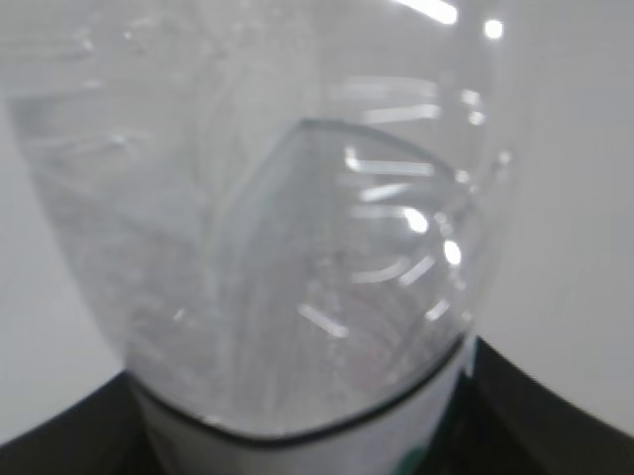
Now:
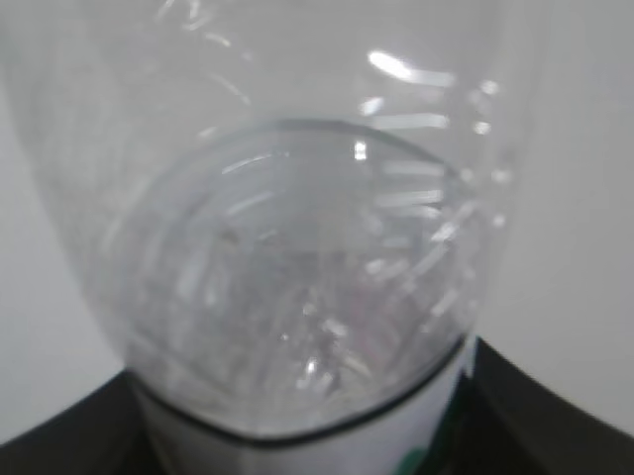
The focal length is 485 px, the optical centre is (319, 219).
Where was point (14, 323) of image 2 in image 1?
out of view
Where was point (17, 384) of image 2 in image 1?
out of view
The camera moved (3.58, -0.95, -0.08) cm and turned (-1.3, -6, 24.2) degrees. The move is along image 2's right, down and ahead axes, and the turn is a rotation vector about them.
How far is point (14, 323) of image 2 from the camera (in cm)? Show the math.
Match in image 1: out of view, so can't triangulate
Estimated depth ~ 30.2 cm
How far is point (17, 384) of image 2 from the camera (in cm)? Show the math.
Match in image 1: out of view, so can't triangulate
Estimated depth ~ 29.4 cm
